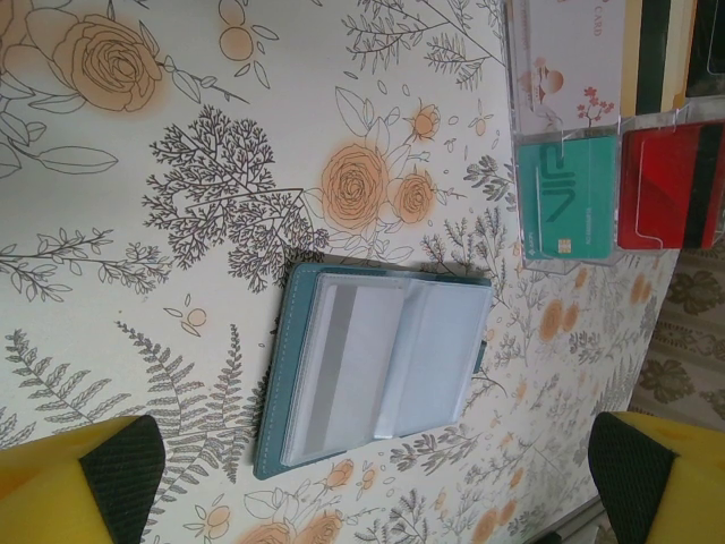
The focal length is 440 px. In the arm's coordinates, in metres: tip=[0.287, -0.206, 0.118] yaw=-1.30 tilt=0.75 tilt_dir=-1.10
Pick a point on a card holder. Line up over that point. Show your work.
Card holder: at (378, 351)
Going straight down, the gripper lands at: (187, 303)
Offset right in the image ≈ 0.089 m
Offset up in the image ≈ -0.049 m
Image right, in the arm's axes = (cos(yaw), sin(yaw)) = (cos(-1.30), sin(-1.30)) = (0.267, -0.964)
Image up, in the arm's axes = (-sin(yaw), cos(yaw)) = (0.964, 0.267)
Move = offset right × image right + offset up × image up = 0.089 × (0.267, -0.964) + (-0.049) × (0.964, 0.267) = (-0.023, -0.099) m
New position = tip + move = (0.287, -0.206) + (-0.023, -0.099) = (0.264, -0.305) m
Length of the move = √((-0.023)² + (-0.099)²) = 0.102 m
Lined up to begin with (within 0.02 m)? 0.102 ≥ 0.02, so no
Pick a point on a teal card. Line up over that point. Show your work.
Teal card: at (568, 178)
Going straight down, the gripper lands at: (187, 303)
Offset right in the image ≈ 0.229 m
Offset up in the image ≈ 0.030 m
Image right, in the arm's axes = (cos(yaw), sin(yaw)) = (cos(-1.30), sin(-1.30)) = (0.267, -0.964)
Image up, in the arm's axes = (-sin(yaw), cos(yaw)) = (0.964, 0.267)
Move = offset right × image right + offset up × image up = 0.229 × (0.267, -0.964) + 0.030 × (0.964, 0.267) = (0.090, -0.213) m
New position = tip + move = (0.287, -0.206) + (0.090, -0.213) = (0.377, -0.419) m
Length of the move = √(0.090² + (-0.213)²) = 0.231 m
Lined up to begin with (within 0.02 m)? 0.231 ≥ 0.02, so no
